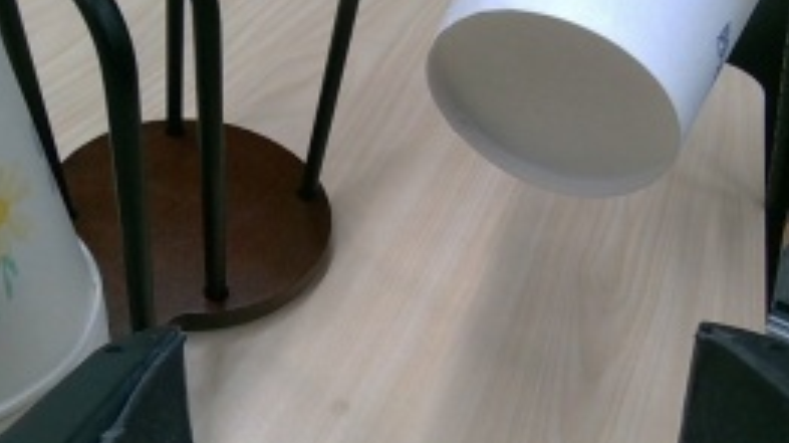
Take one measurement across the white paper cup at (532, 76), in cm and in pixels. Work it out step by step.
True span ~ 5.5 cm
Endpoints: (429, 76), (715, 76)
Span in the image = 715 - 429 = 286 px
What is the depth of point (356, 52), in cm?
36.6
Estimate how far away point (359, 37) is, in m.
0.378
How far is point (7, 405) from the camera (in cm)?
13.8
